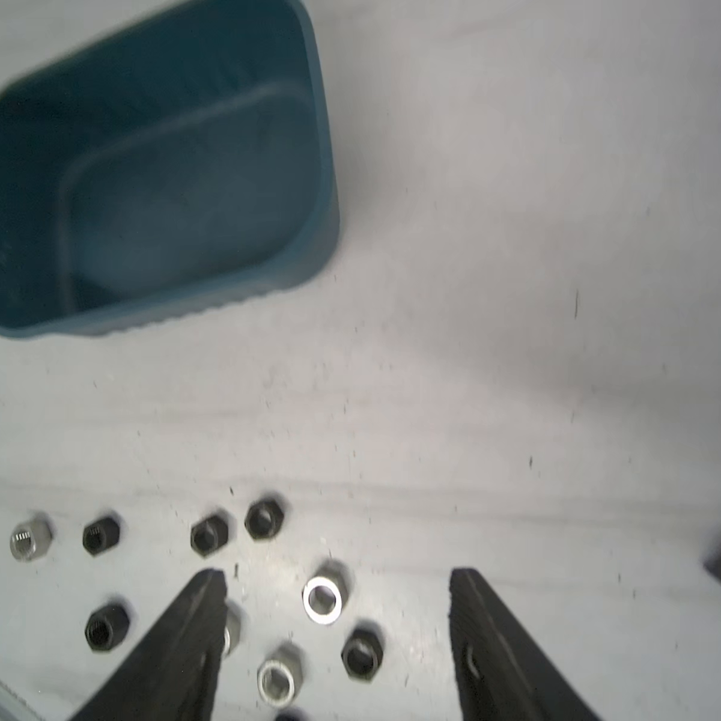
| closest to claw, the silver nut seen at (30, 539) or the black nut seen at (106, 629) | the black nut |
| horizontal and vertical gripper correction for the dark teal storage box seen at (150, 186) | 14.5cm left and 6.1cm up |
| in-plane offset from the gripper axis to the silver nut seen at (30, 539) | 22.6cm left and 15.2cm down |
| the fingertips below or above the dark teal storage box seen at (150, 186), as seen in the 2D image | below |
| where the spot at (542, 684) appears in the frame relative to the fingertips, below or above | below |
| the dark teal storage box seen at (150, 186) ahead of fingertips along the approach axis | 26.7cm |
